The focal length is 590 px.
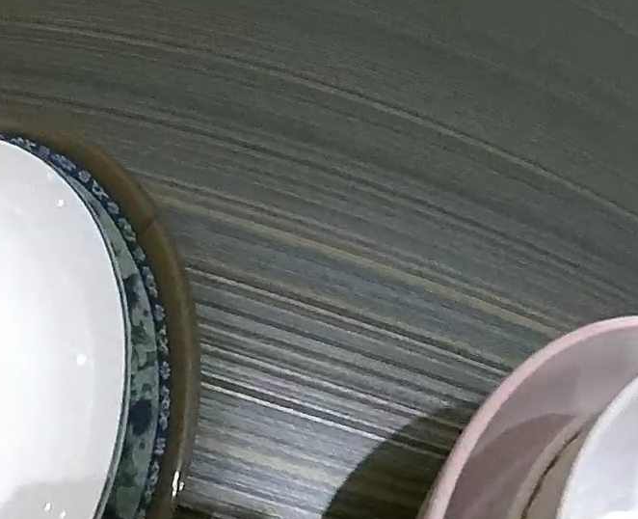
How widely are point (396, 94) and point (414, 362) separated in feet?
0.39

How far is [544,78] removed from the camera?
0.899 feet

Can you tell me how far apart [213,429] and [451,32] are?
0.706ft

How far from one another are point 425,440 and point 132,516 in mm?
96

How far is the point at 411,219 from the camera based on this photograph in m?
0.22

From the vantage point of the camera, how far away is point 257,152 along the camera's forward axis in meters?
0.22

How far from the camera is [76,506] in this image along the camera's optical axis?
5.28 inches

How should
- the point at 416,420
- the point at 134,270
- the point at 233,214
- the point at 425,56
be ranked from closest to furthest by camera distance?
the point at 134,270, the point at 416,420, the point at 233,214, the point at 425,56

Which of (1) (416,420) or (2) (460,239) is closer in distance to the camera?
(1) (416,420)

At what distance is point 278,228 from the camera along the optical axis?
0.689 feet

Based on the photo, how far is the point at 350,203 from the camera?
0.720 feet

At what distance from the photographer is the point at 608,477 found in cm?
13.3

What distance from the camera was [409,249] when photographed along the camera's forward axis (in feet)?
0.70

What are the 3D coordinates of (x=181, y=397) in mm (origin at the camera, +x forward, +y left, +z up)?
(153, 37, -35)

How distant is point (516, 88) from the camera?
266mm

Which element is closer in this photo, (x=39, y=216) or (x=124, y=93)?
(x=39, y=216)

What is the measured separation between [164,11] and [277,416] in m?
0.19

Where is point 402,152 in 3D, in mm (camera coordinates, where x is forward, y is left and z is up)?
(234, -32, 43)

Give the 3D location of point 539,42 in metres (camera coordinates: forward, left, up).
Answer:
(0.287, -0.108, 0.121)

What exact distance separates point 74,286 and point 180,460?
0.06 metres

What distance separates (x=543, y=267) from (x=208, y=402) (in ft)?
0.44

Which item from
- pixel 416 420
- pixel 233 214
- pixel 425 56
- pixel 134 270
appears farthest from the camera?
pixel 425 56

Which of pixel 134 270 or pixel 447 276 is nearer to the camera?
pixel 134 270
